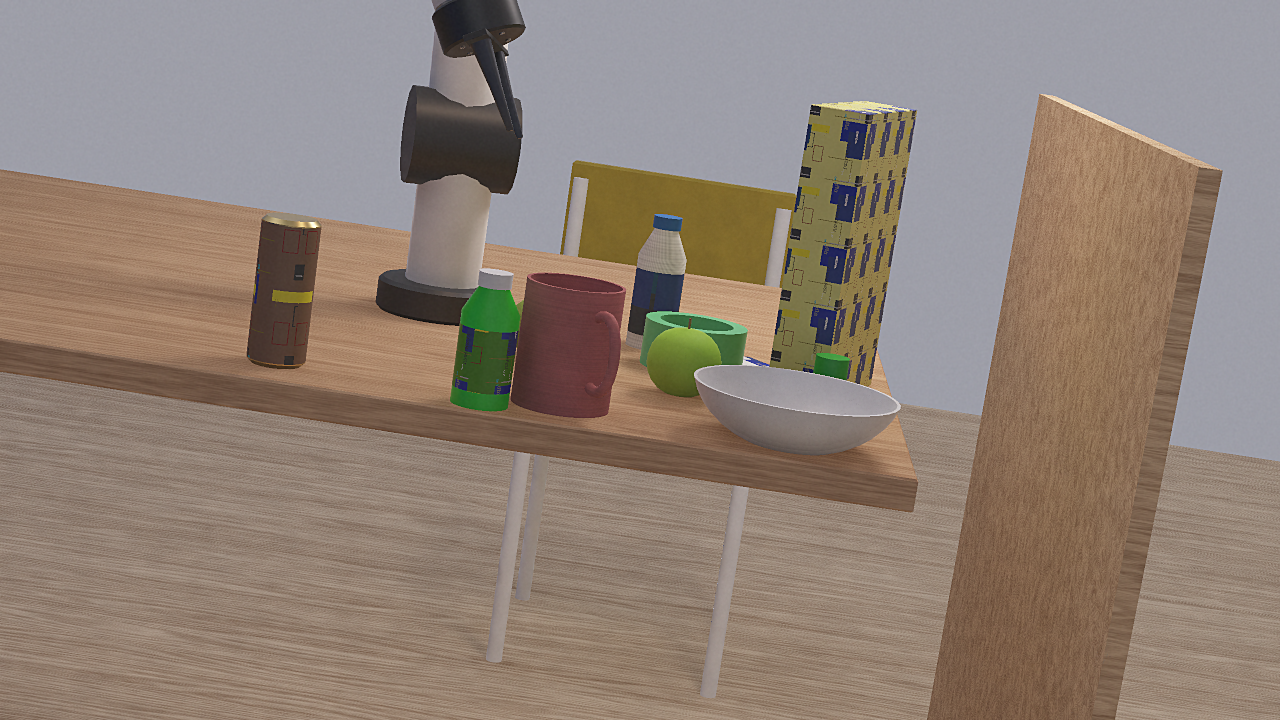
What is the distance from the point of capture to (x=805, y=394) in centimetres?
200.3

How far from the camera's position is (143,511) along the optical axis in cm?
434.8

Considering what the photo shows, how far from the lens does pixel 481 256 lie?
2.29m

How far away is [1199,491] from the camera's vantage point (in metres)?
6.01

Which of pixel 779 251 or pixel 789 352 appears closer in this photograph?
pixel 789 352

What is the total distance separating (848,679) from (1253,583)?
1.55 meters

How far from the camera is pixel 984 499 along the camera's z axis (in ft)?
8.99

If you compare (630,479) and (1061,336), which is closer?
(1061,336)

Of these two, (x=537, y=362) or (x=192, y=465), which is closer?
(x=537, y=362)

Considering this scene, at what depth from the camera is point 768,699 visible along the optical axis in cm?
378.2

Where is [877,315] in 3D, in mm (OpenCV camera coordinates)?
(246, -46, 2228)

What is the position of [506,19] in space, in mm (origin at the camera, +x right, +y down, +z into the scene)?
(-121, -308, 1945)

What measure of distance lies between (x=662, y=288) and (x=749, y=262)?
1.75m

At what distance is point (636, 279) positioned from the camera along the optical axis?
2274 mm

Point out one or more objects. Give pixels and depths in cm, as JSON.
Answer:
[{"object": "bottle", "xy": [486, 344], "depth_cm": 186.6}, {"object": "box", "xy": [843, 235], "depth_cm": 204.7}]

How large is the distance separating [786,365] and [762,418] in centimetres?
24.6

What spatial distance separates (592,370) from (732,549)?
1.83 m

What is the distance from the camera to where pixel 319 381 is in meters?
1.90
